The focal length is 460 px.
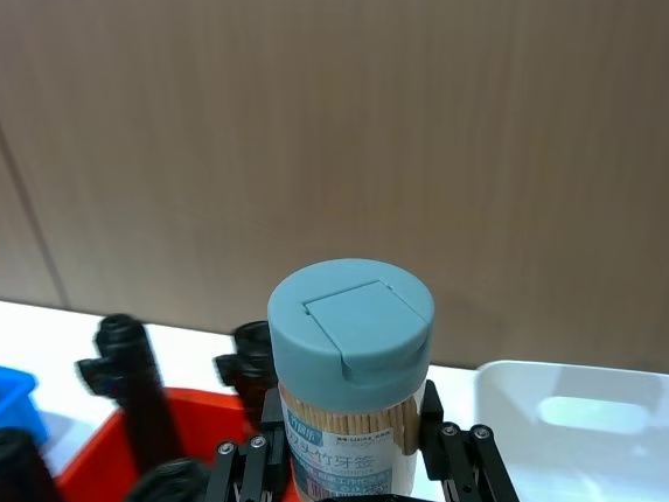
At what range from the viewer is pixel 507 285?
446 millimetres

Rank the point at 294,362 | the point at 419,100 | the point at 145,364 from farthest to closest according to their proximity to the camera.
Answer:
1. the point at 419,100
2. the point at 145,364
3. the point at 294,362

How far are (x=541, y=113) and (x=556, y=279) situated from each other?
0.156 meters

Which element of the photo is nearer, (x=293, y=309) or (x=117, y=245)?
(x=293, y=309)

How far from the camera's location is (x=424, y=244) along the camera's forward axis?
0.451 meters

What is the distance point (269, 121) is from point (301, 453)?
361 mm

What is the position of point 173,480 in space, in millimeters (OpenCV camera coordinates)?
(-76, 108, 215)

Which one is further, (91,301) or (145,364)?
(91,301)

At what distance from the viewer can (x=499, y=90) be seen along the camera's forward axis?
1.215 ft

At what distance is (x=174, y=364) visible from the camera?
0.546m

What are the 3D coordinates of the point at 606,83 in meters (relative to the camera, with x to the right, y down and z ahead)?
(0.207, -0.128, 0.346)

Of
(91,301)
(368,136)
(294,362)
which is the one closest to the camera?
(294,362)

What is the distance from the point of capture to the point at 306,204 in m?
0.469

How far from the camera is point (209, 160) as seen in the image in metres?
0.477

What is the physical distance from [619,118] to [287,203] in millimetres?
300

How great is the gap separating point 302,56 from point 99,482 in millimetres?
385

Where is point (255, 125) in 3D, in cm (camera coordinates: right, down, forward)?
(-7.6, -12.1, 44.5)

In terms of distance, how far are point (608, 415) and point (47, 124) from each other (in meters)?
0.618

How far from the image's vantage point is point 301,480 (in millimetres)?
139

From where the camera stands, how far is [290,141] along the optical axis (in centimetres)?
44.2

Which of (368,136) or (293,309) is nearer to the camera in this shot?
(293,309)

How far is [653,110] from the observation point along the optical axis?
34.5 cm

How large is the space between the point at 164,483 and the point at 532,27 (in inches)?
15.08
